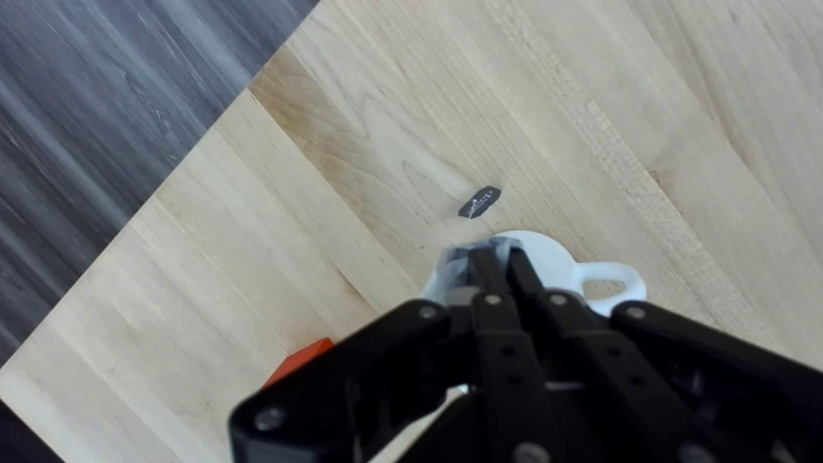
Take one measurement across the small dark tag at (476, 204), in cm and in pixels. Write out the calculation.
True span ≈ 2.9 cm
Edge pixels: (464, 217), (495, 187)
Span in pixels = √((495 - 464)² + (217 - 187)²) = 43 px
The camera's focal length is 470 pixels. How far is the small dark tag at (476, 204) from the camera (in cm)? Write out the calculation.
Depth = focal length × true span / span in pixels = 470 × 2.9 / 43 = 31.7 cm
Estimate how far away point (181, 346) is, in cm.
42.7
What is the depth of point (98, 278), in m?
0.424
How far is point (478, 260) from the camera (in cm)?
15.7
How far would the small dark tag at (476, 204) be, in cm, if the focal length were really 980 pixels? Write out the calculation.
Depth = focal length × true span / span in pixels = 980 × 2.9 / 43 = 66.1 cm
